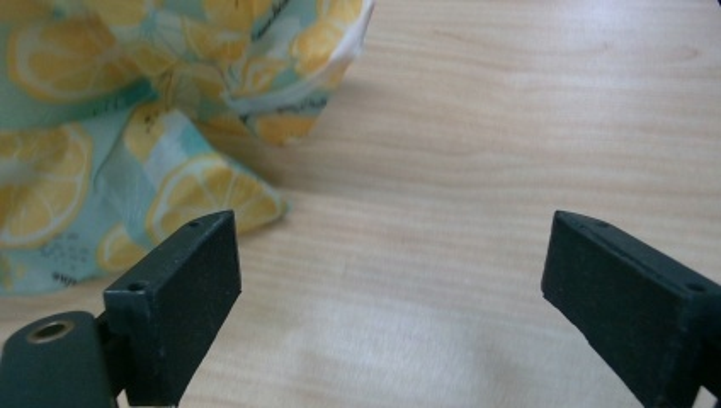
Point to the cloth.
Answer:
[169, 128]

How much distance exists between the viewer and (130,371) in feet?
0.206

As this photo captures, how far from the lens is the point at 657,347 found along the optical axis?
6.4 centimetres

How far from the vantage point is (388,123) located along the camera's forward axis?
186mm

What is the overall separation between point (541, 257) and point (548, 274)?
0.050 m

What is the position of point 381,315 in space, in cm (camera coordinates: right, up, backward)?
(0.8, -4.0, -13.2)

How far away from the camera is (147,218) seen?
0.136 metres

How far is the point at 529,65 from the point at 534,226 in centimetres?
10.4

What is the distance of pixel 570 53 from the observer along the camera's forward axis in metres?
0.203

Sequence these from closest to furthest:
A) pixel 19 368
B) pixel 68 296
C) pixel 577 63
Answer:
pixel 19 368 < pixel 68 296 < pixel 577 63

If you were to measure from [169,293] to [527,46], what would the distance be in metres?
0.222

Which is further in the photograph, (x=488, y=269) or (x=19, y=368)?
(x=488, y=269)

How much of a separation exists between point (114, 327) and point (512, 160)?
0.515ft

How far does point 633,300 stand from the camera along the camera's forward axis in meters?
0.068

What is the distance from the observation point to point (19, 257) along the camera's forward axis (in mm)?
141

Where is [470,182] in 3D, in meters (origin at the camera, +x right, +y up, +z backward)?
(0.048, 0.009, -0.161)

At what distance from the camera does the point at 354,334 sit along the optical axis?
129mm

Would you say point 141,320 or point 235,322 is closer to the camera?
point 141,320
